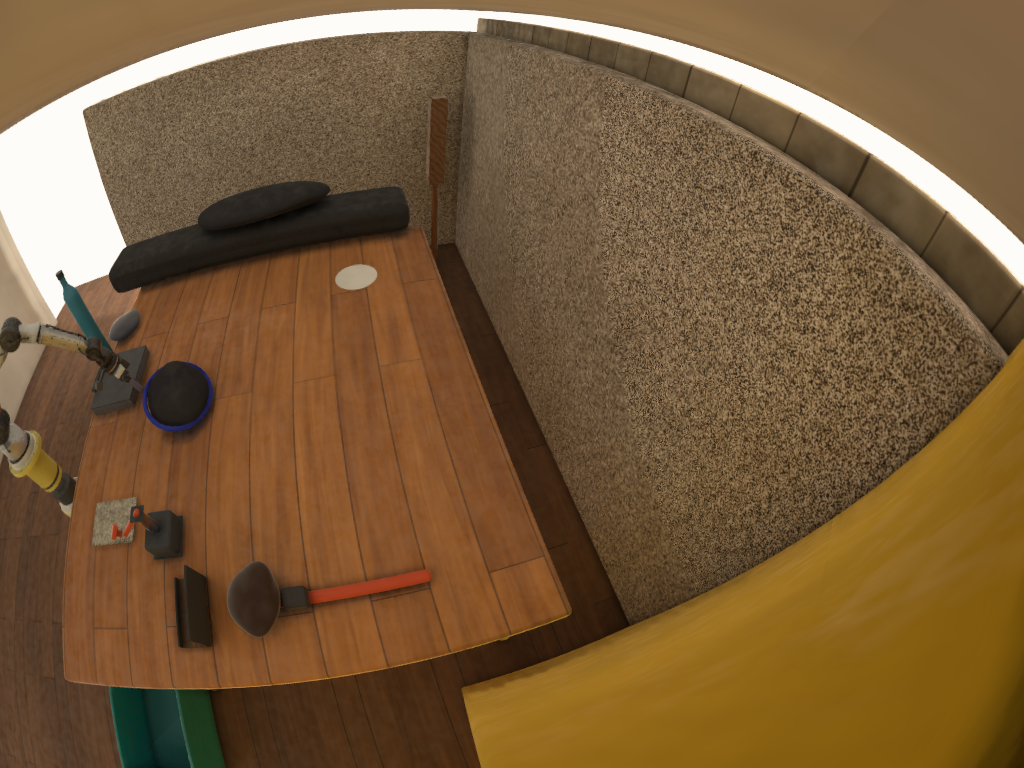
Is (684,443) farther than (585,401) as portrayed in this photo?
No

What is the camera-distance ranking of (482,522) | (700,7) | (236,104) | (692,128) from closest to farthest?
(700,7) < (692,128) < (482,522) < (236,104)

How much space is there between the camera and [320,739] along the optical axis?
3.454 ft

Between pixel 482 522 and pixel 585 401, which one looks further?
pixel 585 401

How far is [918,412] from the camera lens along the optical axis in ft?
1.437

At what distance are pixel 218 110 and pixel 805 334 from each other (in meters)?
2.936

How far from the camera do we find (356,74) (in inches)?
74.77

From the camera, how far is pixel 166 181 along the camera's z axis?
1835mm

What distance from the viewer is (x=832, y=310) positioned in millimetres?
576

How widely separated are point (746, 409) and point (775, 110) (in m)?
0.661

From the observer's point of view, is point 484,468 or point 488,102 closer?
point 484,468

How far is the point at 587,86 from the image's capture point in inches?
42.46

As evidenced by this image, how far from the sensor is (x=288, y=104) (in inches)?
73.75

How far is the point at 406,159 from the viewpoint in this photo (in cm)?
246.0

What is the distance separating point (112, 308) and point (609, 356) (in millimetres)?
3731

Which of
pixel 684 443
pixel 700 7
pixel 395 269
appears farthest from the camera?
pixel 395 269

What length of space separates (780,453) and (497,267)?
1815 mm

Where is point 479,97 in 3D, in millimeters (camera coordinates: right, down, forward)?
(-182, -1601, 1977)

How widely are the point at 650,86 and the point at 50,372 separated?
4.057m

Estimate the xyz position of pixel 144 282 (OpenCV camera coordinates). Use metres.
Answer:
(-1.678, -0.463, 1.370)

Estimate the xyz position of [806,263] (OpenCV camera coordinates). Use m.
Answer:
(0.528, -0.216, 0.607)

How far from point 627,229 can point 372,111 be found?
199.3 centimetres

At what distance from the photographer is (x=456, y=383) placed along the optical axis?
126.0cm
